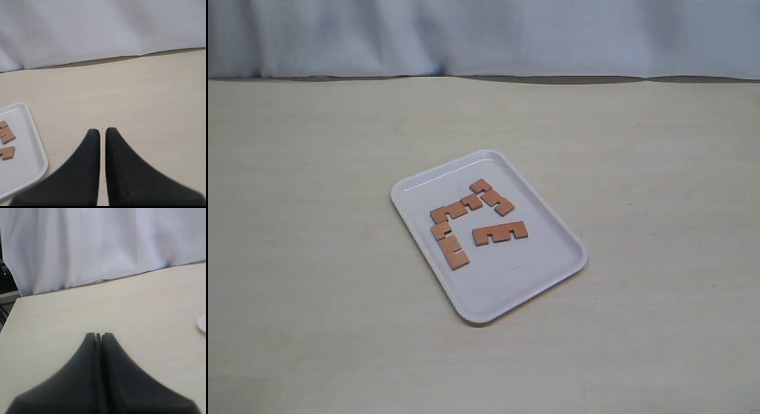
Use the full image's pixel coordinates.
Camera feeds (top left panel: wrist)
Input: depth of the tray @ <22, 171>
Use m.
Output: 0.36 meters
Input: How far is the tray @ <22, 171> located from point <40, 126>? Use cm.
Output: 11 centimeters
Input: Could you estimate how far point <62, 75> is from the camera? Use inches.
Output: 25 inches
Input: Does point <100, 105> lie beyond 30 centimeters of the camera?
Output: yes
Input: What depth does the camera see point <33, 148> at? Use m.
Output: 0.40 meters
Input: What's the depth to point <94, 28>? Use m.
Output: 0.63 meters
